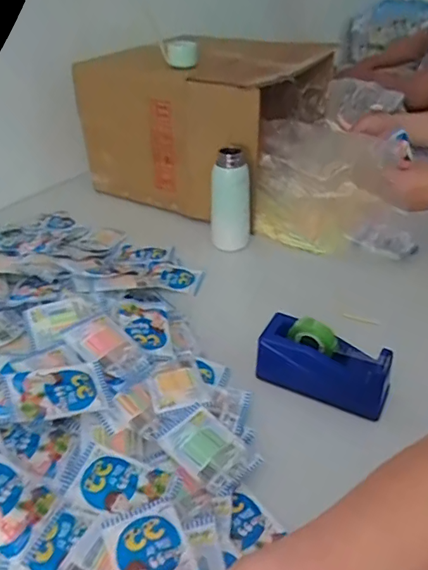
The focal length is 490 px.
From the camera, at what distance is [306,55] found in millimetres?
969

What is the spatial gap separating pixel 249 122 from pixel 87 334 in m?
0.438

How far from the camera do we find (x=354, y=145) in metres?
0.767

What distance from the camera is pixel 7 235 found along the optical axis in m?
0.869

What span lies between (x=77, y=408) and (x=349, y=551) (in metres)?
0.311

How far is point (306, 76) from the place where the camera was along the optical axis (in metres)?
1.037

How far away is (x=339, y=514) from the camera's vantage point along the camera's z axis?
11.92 inches

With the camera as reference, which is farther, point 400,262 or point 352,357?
point 400,262

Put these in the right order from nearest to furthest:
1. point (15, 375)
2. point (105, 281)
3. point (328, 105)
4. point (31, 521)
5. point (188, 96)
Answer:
point (31, 521), point (15, 375), point (105, 281), point (188, 96), point (328, 105)

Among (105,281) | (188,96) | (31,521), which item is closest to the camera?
(31,521)

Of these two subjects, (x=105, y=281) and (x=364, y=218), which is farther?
(x=364, y=218)

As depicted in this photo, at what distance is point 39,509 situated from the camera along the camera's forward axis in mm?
428

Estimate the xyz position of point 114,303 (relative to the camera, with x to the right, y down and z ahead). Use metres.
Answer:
(-0.131, 0.025, 0.647)

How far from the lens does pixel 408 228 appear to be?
0.813m

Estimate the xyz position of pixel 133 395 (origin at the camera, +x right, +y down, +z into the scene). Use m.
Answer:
(-0.091, 0.125, 0.552)

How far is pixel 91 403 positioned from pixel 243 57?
0.800 meters

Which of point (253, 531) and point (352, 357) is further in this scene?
point (352, 357)

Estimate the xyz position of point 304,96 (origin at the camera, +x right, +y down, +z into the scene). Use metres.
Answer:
(0.191, -0.399, 1.045)

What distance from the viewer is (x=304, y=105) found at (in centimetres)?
104.7

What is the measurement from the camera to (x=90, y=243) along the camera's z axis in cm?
85.6

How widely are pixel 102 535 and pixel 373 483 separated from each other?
248 mm

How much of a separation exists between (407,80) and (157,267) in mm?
1315

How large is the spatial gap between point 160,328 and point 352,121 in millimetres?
613
